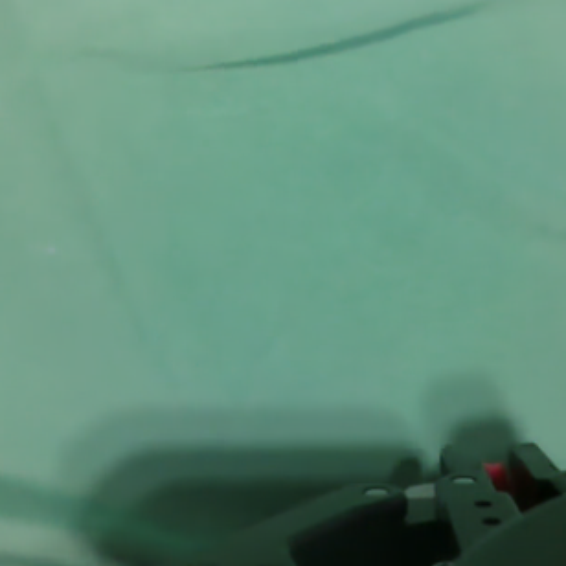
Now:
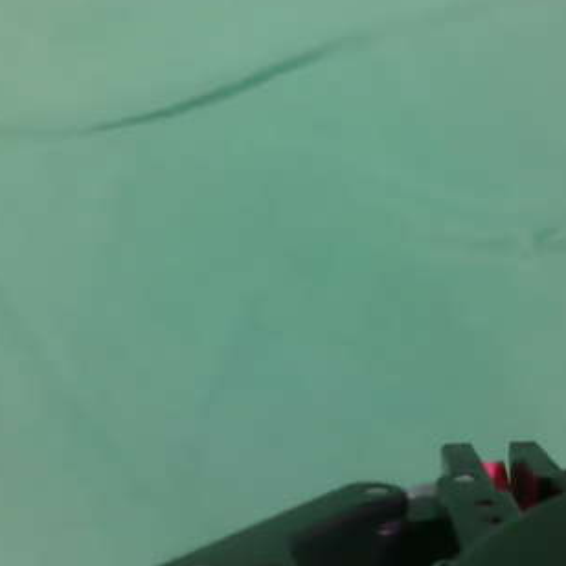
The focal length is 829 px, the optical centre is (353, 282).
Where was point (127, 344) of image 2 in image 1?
[198, 282]
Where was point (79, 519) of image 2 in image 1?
[120, 430]
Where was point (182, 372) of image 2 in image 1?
[244, 318]
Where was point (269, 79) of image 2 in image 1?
[406, 33]
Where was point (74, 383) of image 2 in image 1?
[141, 308]
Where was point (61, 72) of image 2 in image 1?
[194, 4]
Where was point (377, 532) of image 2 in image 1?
moved
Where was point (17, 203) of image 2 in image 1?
[126, 130]
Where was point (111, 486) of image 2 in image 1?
[153, 408]
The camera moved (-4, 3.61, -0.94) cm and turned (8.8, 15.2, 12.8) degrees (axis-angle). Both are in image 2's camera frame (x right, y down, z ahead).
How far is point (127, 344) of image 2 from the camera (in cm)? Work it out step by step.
In image 1: (198, 282)
Lens distortion: small
With the camera's turn undone = (198, 282) rotated by (-8.8, -15.2, -12.8) degrees = (-31, 481)
Parallax in x = -31 - 127 = -158 px
Pixels from centre = -31 - 353 = -384 px
Depth = (focal length * move right - pixels from centre * move ahead) / parallax = (829 * (-4) - (-384) * (-0.94)) / (-158) = (-3316 - 360.96) / (-158) = -3676.96 / (-158) = 23.3 cm
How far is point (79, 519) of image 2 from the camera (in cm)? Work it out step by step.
In image 1: (120, 430)
Lens distortion: small
With the camera's turn undone = (120, 430) rotated by (-8.8, -15.2, -12.8) degrees = (-97, 677)
Parallax in x = -97 - 79 = -176 px
Pixels from centre = -97 - 353 = -450 px
Depth = (focal length * move right - pixels from centre * move ahead) / parallax = (829 * (-4) - (-450) * (-0.94)) / (-176) = (-3316 - 423) / (-176) = -3739 / (-176) = 21.2 cm
